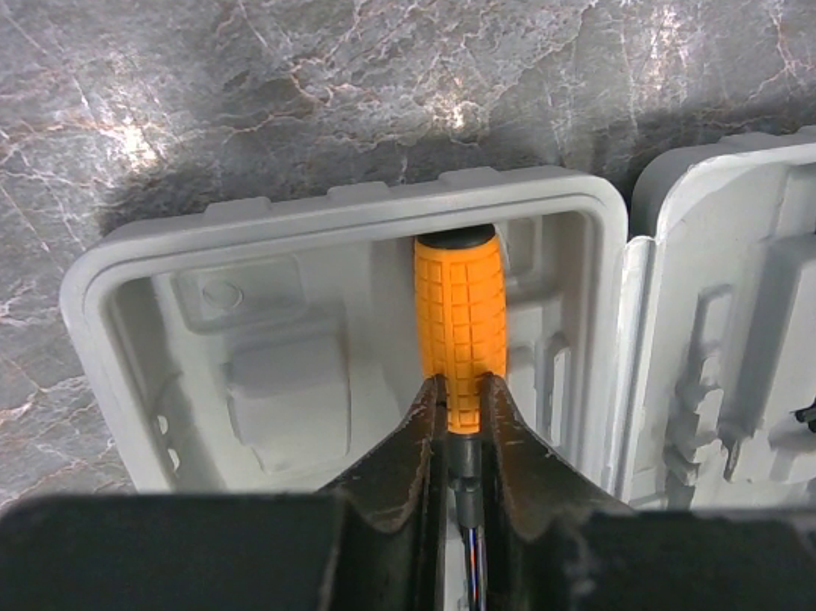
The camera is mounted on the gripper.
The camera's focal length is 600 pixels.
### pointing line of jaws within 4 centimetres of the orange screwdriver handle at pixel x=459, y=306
yes

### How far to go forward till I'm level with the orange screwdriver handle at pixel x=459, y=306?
0.8 centimetres

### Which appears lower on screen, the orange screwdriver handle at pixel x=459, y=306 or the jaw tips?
the jaw tips

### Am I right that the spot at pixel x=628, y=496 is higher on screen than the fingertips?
no

